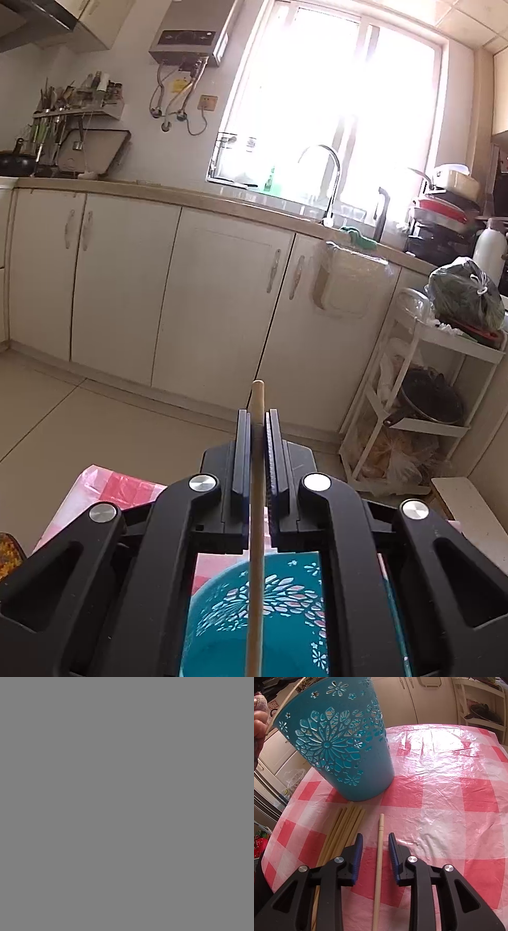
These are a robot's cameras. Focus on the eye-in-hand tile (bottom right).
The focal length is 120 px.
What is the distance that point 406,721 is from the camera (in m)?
0.873

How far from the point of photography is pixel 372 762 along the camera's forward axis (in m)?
0.132

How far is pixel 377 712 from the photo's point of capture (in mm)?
100

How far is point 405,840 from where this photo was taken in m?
0.123

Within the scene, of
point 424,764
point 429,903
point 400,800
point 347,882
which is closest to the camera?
point 429,903

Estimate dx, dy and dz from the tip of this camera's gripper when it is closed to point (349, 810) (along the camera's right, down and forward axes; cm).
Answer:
(-4.2, -3.1, 4.5)

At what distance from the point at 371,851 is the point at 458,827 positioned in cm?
10.1

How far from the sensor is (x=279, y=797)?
0.612 meters

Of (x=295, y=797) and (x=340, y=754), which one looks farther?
(x=295, y=797)

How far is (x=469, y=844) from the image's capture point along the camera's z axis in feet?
0.309

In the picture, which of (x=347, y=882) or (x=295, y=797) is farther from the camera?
(x=295, y=797)

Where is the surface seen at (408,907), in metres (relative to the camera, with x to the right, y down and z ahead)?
(0.027, 0.095, 0.079)

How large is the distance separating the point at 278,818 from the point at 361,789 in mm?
647

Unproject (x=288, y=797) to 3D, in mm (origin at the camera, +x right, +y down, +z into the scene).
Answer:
(-743, -57, 753)

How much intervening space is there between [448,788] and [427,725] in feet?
0.780

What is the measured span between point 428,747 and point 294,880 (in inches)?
10.48

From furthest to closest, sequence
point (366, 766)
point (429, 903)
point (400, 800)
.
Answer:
point (400, 800), point (366, 766), point (429, 903)

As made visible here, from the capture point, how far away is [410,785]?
16.5cm

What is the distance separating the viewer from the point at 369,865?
117 mm

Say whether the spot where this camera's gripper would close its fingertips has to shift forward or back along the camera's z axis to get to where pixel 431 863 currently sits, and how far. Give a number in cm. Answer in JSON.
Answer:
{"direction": "back", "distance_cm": 2.9}

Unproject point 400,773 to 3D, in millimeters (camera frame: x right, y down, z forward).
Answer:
(32, -49, 186)

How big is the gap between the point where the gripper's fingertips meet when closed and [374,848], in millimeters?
9

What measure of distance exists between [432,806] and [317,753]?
14.2cm

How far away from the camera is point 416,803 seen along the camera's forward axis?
146 millimetres

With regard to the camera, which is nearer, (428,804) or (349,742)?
(349,742)

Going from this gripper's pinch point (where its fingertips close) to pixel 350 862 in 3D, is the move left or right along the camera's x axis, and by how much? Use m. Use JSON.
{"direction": "left", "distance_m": 0.018}

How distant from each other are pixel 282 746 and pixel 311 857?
4.082 feet
